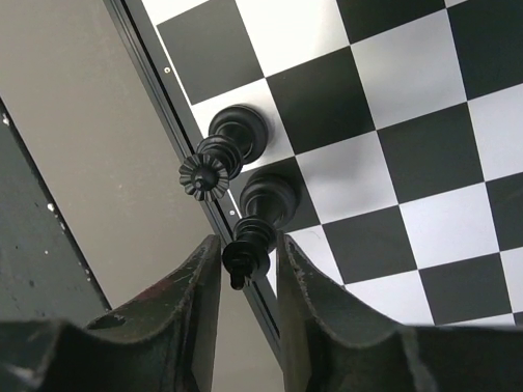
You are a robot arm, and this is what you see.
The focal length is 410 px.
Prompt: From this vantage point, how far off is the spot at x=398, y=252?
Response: 188 mm

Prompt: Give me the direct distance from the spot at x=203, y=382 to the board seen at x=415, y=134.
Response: 123 mm

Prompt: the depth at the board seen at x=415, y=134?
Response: 164 mm

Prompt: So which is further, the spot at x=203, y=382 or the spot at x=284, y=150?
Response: the spot at x=284, y=150

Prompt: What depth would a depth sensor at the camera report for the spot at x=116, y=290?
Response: 257 mm

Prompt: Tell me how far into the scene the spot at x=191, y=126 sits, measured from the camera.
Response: 180 mm

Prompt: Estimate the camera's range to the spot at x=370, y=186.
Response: 176 mm

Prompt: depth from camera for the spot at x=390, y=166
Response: 171 mm

